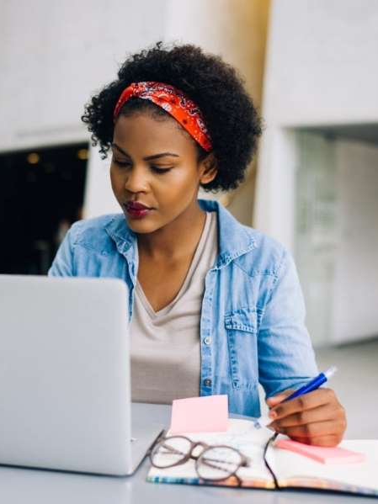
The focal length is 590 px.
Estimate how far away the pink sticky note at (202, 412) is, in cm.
108.1
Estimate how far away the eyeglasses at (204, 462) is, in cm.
94.7
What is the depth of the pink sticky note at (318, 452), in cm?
95.6
